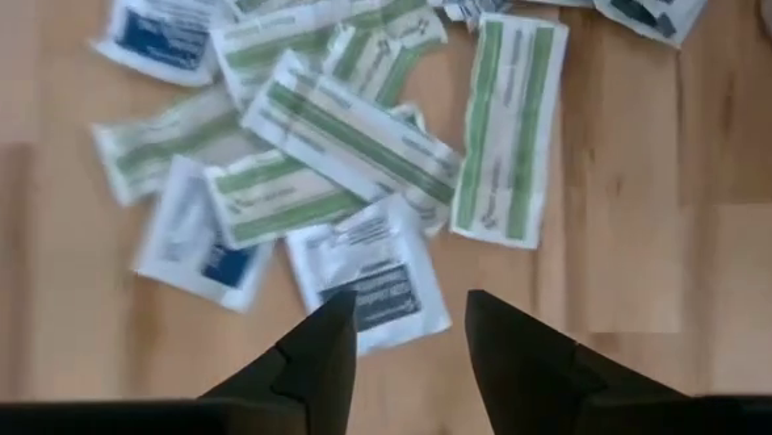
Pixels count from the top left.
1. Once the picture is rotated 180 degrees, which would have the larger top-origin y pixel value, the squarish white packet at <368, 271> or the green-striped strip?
The green-striped strip
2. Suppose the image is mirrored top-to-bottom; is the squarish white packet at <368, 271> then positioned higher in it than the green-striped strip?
Yes
